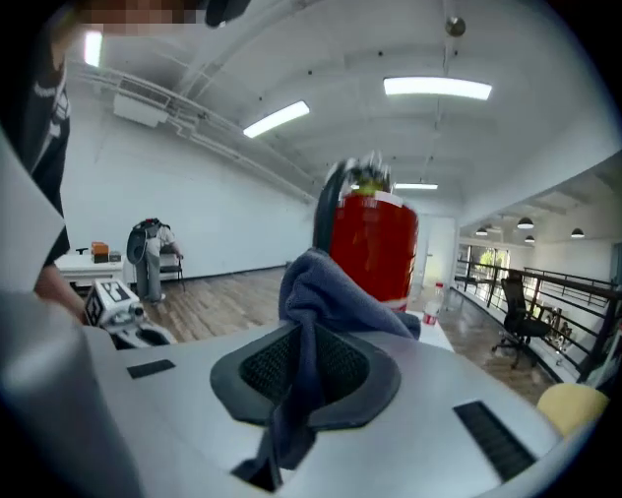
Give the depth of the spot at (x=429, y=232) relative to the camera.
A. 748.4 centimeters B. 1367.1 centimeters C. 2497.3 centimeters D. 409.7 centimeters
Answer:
D
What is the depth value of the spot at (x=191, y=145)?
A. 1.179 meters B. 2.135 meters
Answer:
B
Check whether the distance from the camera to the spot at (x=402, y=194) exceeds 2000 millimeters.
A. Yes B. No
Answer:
A
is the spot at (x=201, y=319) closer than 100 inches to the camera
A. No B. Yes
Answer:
B
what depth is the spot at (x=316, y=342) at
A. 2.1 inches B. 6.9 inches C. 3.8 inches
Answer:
C
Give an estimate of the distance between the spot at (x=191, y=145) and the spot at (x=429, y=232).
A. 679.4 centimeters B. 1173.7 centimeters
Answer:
A
